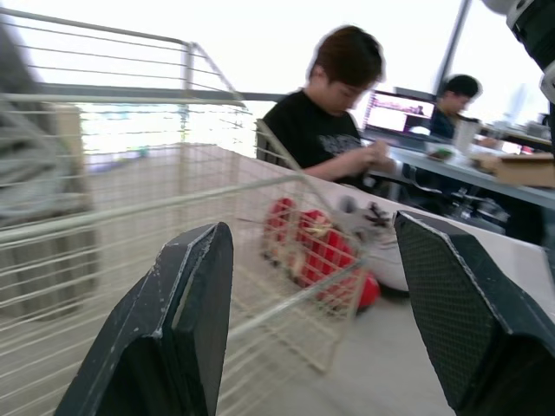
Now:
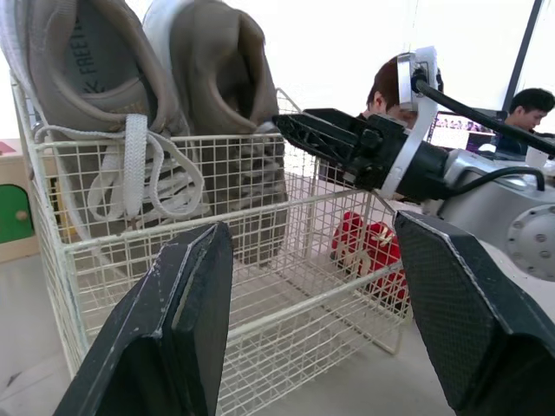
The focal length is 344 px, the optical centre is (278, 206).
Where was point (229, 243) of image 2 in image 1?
on the gripper
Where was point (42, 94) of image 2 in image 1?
out of view
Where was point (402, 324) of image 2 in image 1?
[336, 334]
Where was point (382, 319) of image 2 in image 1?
[314, 327]
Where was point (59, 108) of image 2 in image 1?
out of view
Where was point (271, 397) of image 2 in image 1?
out of view
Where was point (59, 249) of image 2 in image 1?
out of view
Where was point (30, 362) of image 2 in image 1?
out of view
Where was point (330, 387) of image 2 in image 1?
out of view
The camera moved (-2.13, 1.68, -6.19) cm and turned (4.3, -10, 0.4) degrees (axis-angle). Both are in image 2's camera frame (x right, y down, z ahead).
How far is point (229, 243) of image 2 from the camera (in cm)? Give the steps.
In image 1: it moves with the camera, so can't triangulate
Depth: about 9.3 cm
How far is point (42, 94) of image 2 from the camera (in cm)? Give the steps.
In image 1: out of view, so can't triangulate
Depth: about 20.9 cm
